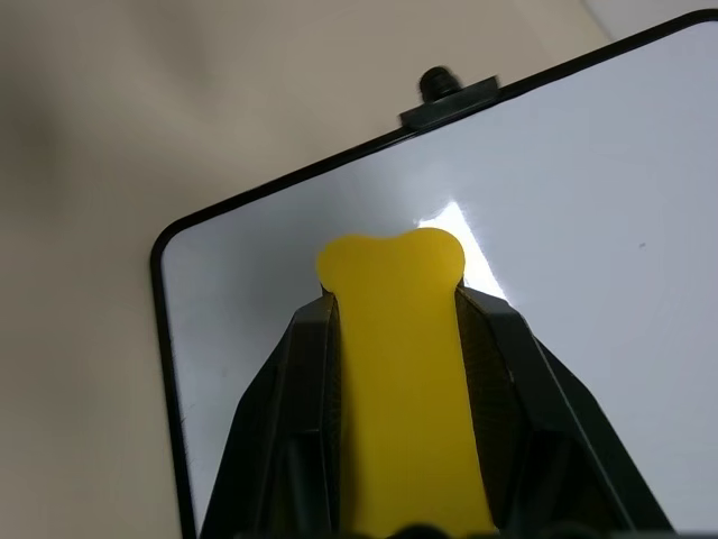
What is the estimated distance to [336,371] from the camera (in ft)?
0.259

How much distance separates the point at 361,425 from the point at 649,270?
77mm

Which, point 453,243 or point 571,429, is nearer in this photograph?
point 571,429

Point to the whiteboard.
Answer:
(585, 202)

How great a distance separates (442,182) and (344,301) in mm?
45

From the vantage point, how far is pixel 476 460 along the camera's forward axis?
0.082 m

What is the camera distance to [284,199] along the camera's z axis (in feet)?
0.412

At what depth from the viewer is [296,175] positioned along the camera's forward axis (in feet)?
0.416

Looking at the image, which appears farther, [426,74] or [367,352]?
[426,74]

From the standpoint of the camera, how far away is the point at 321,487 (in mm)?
64

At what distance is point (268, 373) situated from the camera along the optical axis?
0.074 m

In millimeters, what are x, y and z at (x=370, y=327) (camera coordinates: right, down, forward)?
(4, 12, 94)

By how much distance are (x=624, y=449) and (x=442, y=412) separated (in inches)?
1.30

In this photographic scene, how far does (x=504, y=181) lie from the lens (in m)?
0.115

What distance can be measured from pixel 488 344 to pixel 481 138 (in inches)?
2.61

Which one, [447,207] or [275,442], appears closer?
[275,442]

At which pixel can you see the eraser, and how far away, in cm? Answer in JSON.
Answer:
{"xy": [397, 348], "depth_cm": 9.2}

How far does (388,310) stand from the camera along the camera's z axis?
9.5cm

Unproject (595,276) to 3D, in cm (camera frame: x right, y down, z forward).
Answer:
(5.8, 0.2, 10.6)
